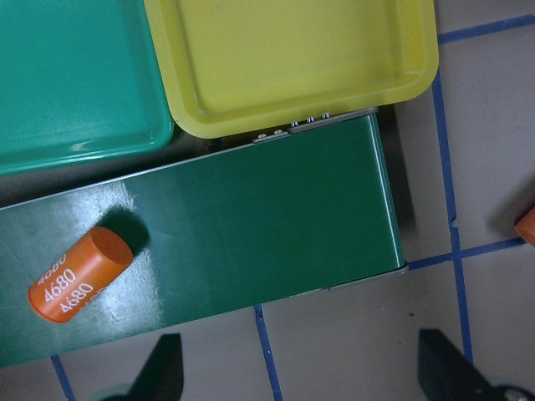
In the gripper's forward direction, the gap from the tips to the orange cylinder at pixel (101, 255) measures 6.7 inches.
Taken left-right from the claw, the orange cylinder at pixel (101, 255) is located 6.1 inches left.
